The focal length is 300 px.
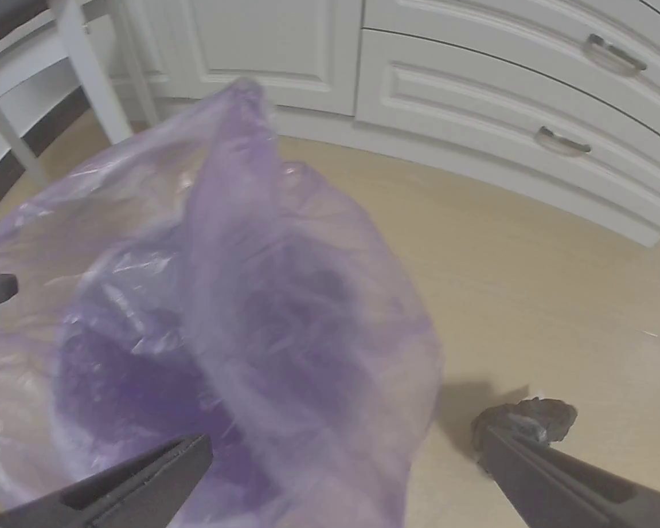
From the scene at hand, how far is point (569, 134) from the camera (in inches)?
16.70

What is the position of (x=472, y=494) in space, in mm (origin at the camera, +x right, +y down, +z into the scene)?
(184, 295, 293)

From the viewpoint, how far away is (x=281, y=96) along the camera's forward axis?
1.908 feet

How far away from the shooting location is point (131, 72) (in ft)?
1.701

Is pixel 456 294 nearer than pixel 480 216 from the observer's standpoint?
Yes

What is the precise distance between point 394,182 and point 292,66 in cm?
30.4

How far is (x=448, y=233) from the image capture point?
524 mm

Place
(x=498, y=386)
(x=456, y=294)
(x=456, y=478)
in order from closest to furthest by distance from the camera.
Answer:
1. (x=456, y=478)
2. (x=498, y=386)
3. (x=456, y=294)

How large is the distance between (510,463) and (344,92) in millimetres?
608

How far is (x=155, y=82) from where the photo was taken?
24.06 inches

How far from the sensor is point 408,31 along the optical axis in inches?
15.84

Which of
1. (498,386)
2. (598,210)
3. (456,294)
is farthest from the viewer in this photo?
(598,210)

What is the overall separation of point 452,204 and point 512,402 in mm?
378

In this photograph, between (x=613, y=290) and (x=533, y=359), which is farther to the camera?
(x=613, y=290)

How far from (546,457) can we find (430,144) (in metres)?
0.616

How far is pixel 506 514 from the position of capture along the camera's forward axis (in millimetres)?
273

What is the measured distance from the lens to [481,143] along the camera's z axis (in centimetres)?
51.8

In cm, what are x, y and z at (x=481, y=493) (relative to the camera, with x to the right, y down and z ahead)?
(19.8, 29.6, 29.2)

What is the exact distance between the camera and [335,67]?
49.7cm

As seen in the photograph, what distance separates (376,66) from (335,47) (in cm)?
7.9

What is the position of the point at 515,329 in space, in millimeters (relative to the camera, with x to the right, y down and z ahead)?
(298, 101, 419)

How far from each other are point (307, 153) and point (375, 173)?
6.27 inches

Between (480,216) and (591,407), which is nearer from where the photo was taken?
(591,407)
